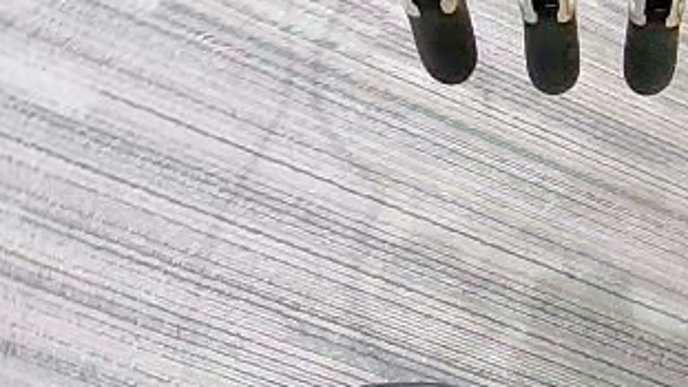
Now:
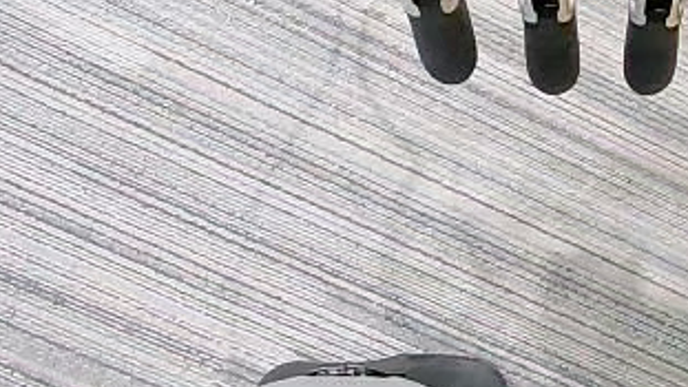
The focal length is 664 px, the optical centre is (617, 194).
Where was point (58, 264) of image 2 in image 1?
[7, 313]
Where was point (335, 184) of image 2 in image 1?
[292, 216]
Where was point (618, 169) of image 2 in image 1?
[579, 185]
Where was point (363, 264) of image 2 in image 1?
[325, 295]
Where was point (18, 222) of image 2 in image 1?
out of view
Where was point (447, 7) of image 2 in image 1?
on the gripper
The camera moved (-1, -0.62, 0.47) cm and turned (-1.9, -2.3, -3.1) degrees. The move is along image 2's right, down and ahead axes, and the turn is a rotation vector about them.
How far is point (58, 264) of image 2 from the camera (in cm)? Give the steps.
Same point in image 1: (7, 313)
Lens distortion: small
Without the rotation = (7, 313) rotated by (1.9, 2.3, 3.1) degrees = (52, 256)
Shift in y = 256 - 264 = -8 px, too small to triangulate
Depth by eye ≈ 49.5 cm
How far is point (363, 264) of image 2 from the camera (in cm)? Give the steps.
Same point in image 1: (325, 295)
Lens distortion: small
Without the rotation = (325, 295) rotated by (1.9, 2.3, 3.1) degrees = (353, 256)
Shift in x = 353 - 363 = -10 px
Pixels from centre = 353 - 617 = -264 px
Depth = (focal length · move right - pixels from centre · move ahead) / shift = (664 · (-1) - (-264) · 0.47) / (-10) = (-664 - (-124.08)) / (-10) = -539.92 / (-10) = 54.0 cm
